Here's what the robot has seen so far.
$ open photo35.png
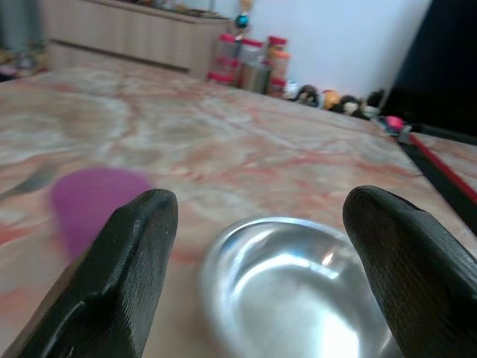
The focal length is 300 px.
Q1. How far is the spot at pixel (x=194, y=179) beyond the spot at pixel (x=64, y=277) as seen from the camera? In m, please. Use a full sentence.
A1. The front-to-back separation from the spot at pixel (x=64, y=277) back to the spot at pixel (x=194, y=179) is 0.357 metres.

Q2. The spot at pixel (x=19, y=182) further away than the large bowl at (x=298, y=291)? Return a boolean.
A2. True

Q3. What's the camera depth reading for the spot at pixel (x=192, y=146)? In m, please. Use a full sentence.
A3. The camera is separated from the spot at pixel (x=192, y=146) by 0.511 metres.

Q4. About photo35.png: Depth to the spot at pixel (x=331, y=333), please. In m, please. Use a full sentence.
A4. The estimated depth of the spot at pixel (x=331, y=333) from the camera is 0.247 metres.

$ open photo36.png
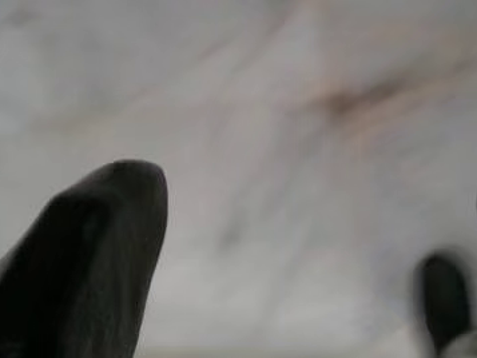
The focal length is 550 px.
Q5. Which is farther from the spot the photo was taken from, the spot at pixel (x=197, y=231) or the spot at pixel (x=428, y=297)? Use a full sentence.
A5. Between the spot at pixel (x=197, y=231) and the spot at pixel (x=428, y=297), the more distant from the lens is the spot at pixel (x=197, y=231).

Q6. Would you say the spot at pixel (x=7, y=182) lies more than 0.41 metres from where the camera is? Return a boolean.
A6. True

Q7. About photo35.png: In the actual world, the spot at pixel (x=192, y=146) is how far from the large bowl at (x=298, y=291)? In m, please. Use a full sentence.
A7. The distance from the spot at pixel (x=192, y=146) to the large bowl at (x=298, y=291) is 0.312 metres.

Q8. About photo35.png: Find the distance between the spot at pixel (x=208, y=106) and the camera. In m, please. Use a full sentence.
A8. The camera sees the spot at pixel (x=208, y=106) at a depth of 0.724 metres.

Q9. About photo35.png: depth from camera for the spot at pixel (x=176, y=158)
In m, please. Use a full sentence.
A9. The spot at pixel (x=176, y=158) has a depth from the camera of 0.460 metres.

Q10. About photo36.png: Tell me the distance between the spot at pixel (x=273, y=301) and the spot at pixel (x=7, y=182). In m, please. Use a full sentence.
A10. Between the spot at pixel (x=273, y=301) and the spot at pixel (x=7, y=182), the distance is 0.442 metres.

